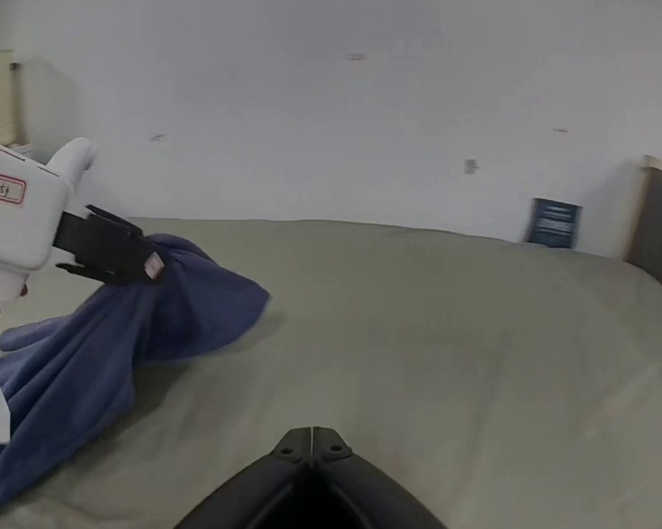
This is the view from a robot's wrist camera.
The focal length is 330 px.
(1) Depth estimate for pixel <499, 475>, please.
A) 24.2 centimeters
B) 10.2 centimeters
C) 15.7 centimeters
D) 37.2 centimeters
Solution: A
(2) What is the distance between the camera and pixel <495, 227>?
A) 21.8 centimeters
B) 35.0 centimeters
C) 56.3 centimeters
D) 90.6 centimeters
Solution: D
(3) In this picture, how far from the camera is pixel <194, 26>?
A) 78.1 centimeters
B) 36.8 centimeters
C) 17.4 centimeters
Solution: A
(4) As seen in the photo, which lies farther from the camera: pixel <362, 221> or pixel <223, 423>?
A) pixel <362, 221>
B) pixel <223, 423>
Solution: A
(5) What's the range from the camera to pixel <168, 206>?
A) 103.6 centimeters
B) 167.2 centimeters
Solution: A
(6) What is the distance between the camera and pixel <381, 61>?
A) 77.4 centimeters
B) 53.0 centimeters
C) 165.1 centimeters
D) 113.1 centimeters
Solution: A
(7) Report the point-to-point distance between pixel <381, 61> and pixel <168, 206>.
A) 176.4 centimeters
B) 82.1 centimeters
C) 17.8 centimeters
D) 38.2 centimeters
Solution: B
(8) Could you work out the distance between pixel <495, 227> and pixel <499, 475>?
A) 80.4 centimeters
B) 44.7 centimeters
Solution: A
